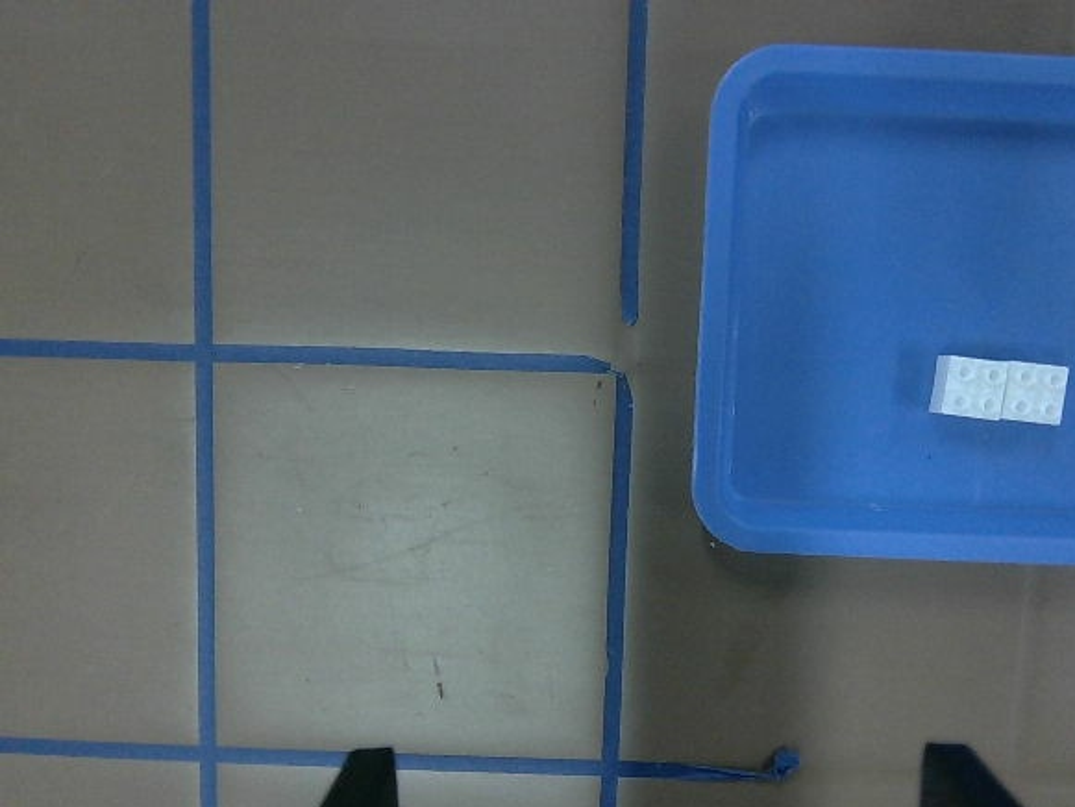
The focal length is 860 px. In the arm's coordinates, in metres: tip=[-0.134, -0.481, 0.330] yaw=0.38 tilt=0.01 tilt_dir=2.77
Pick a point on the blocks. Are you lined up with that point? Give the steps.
Blocks: at (1000, 389)
Where the gripper would land: (625, 491)
Error right in the picture ≈ 0.204 m
Error up in the picture ≈ 0.057 m
Picture right, in the arm's axes = (cos(yaw), sin(yaw)) = (cos(0.38), sin(0.38)) = (0.929, 0.371)
Picture up, in the arm's axes = (-sin(yaw), cos(yaw)) = (-0.371, 0.929)
Move = error right × picture right + error up × picture up = 0.204 × (0.929, 0.371) + 0.057 × (-0.371, 0.929) = (0.168, 0.129) m
Target = tip + move = (-0.134, -0.481) + (0.168, 0.129) = (0.034, -0.352) m
Length of the move = √(0.168² + 0.129²) = 0.212 m
Lined up (within 0.02 m)? 0.212 ≥ 0.02, so no
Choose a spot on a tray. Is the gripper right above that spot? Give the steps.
Tray: at (741, 521)
Where the gripper would land: (625, 491)
Error right in the picture ≈ 0.062 m
Error up in the picture ≈ -0.013 m
Picture right, in the arm's axes = (cos(yaw), sin(yaw)) = (cos(0.38), sin(0.38)) = (0.929, 0.371)
Picture up, in the arm's axes = (-sin(yaw), cos(yaw)) = (-0.371, 0.929)
Move = error right × picture right + error up × picture up = 0.062 × (0.929, 0.371) + (-0.013) × (-0.371, 0.929) = (0.062, 0.011) m
Target = tip + move = (-0.134, -0.481) + (0.062, 0.011) = (-0.072, -0.470) m
Length of the move = √(0.062² + 0.011²) = 0.063 m
Lined up (within 0.02 m)? 0.063 ≥ 0.02, so no
